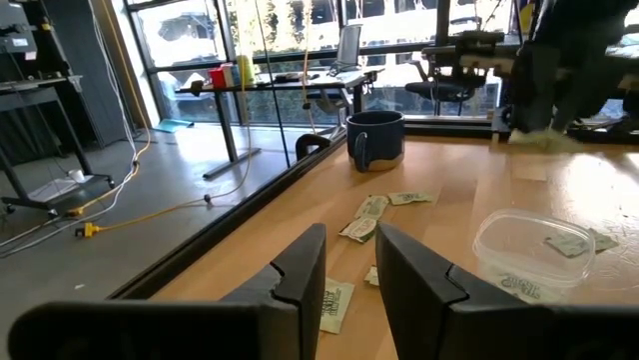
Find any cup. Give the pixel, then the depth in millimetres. (377, 138), 550 millimeters
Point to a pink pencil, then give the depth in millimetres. Not in frame
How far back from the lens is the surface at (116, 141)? 4302 millimeters
